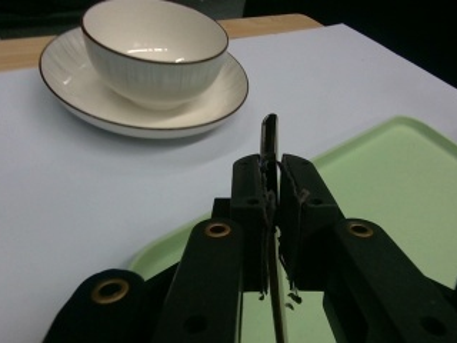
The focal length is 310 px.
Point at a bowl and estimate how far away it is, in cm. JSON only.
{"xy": [156, 43], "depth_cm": 29.1}
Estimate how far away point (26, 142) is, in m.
0.230
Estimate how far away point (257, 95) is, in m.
0.351
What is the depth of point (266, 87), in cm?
36.8
